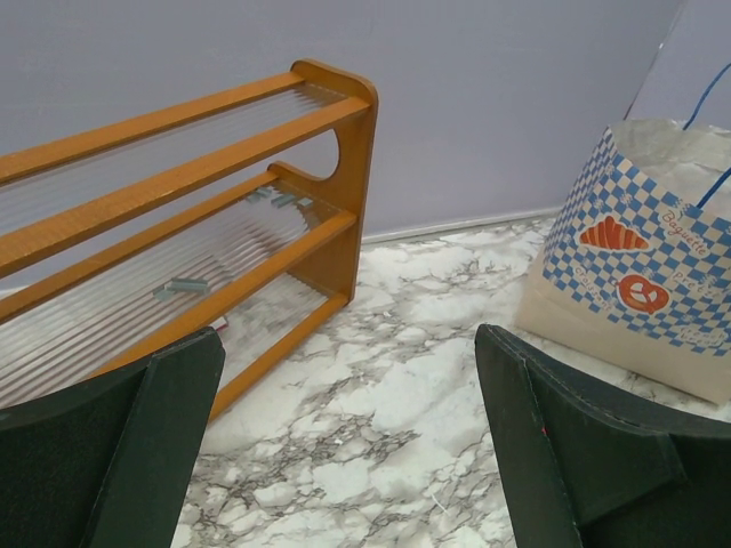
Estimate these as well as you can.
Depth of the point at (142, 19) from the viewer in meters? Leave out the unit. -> 0.458
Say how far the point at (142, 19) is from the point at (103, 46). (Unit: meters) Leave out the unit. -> 0.049
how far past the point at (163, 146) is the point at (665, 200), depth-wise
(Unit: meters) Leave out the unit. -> 0.069
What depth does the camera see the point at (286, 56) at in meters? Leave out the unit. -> 0.536
